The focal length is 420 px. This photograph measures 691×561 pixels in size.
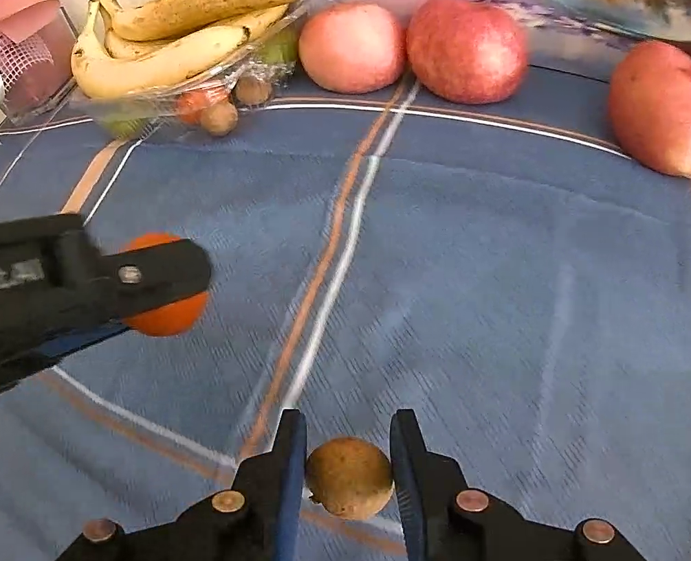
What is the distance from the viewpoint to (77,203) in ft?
0.906

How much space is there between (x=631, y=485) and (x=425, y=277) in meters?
0.127

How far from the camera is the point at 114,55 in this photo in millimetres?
275

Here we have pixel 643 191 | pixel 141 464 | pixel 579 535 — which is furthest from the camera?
pixel 643 191

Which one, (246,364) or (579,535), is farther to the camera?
(246,364)

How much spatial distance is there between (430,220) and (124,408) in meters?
0.176

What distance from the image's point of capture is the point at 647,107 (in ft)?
0.556

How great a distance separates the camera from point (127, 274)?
3.51 inches

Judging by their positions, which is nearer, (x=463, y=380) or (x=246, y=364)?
(x=463, y=380)

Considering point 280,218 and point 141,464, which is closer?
point 141,464

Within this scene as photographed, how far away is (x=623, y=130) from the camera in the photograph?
19.4cm

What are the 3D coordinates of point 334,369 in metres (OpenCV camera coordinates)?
(-0.005, 0.037, 0.173)

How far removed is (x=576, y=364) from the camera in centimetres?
15.2

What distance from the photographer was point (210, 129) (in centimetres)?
26.4

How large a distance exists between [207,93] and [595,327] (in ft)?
0.861

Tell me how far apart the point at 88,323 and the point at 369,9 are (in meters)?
0.253

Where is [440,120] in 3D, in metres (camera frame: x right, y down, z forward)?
(0.057, -0.097, 0.238)

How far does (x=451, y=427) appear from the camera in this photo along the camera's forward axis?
5.96 inches

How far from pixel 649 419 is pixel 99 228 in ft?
1.082

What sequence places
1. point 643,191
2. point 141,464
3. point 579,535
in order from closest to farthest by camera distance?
point 579,535, point 141,464, point 643,191

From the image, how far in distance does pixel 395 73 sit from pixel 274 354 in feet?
0.648

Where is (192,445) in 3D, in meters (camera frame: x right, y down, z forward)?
(-0.067, 0.071, 0.166)

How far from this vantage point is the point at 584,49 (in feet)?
0.774
